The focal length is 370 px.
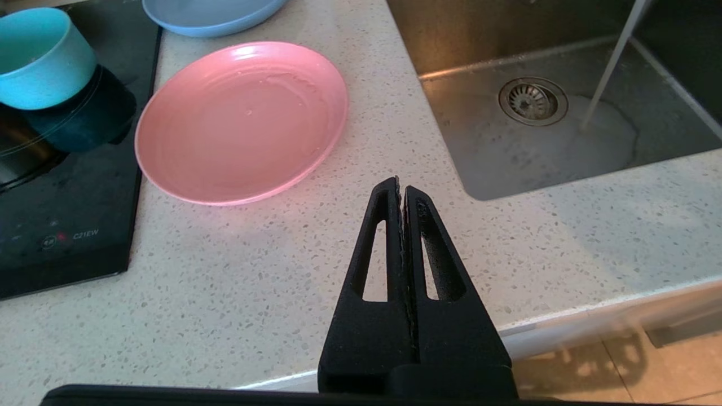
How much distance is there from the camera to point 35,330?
28.2 cm

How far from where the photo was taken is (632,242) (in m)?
0.276

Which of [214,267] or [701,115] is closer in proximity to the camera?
[214,267]

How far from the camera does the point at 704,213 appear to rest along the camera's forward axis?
0.927ft

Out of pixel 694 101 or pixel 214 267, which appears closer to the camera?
pixel 214 267

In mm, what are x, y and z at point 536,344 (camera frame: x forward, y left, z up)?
(308, -148, -115)

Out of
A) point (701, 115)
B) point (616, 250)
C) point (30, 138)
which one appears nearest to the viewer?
point (616, 250)

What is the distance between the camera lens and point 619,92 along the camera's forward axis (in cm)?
61.9

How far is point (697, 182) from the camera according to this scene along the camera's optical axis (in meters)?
0.296

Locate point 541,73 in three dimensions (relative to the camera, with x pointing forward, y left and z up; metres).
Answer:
(0.653, -0.324, 0.243)

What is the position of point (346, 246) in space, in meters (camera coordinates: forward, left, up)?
(0.295, 0.012, -0.030)

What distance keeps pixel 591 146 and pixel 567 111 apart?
7.7cm

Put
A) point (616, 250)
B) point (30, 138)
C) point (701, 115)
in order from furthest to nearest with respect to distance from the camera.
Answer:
1. point (701, 115)
2. point (30, 138)
3. point (616, 250)

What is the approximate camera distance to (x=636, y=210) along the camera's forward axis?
288mm

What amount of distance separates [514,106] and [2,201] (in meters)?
0.685

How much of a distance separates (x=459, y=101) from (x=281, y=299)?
19.58 inches

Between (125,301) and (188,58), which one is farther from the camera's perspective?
(188,58)

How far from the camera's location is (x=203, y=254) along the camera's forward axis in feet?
0.992

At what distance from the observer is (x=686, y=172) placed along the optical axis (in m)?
0.302

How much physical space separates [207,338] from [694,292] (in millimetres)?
358

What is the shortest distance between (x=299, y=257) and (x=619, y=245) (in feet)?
0.808

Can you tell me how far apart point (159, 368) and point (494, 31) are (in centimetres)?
66.3

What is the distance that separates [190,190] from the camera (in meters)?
0.312
